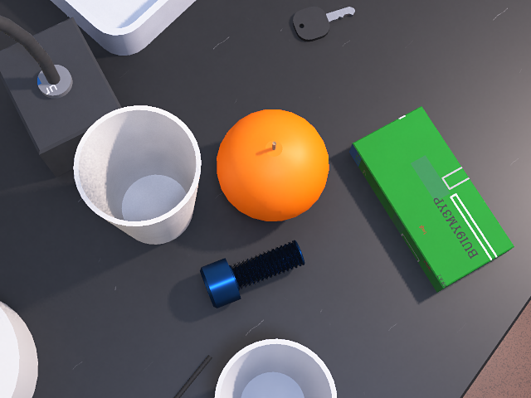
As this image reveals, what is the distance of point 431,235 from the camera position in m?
0.584

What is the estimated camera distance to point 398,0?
65.9cm

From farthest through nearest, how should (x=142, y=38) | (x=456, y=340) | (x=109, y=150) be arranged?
(x=142, y=38) > (x=456, y=340) > (x=109, y=150)

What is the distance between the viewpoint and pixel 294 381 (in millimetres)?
572

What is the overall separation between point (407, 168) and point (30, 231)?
0.279 meters

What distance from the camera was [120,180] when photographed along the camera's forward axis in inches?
23.19

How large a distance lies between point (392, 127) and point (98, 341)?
0.860ft

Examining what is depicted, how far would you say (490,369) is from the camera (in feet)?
4.203

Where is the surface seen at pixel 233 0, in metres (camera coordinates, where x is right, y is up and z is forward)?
(-0.025, 0.159, 0.657)

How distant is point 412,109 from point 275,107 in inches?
4.15

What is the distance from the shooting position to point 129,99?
632mm

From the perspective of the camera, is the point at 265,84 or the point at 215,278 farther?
the point at 265,84

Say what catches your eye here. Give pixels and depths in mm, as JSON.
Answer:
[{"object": "bolt", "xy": [249, 271], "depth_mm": 573}, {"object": "box", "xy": [430, 199], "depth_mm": 591}]

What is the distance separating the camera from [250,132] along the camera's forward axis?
1.814 feet

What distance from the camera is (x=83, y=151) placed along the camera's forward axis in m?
0.516

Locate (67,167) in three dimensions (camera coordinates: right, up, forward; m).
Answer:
(-0.146, 0.023, 0.607)

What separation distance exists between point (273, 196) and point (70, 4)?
0.719ft

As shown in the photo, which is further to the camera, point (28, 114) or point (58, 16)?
point (58, 16)
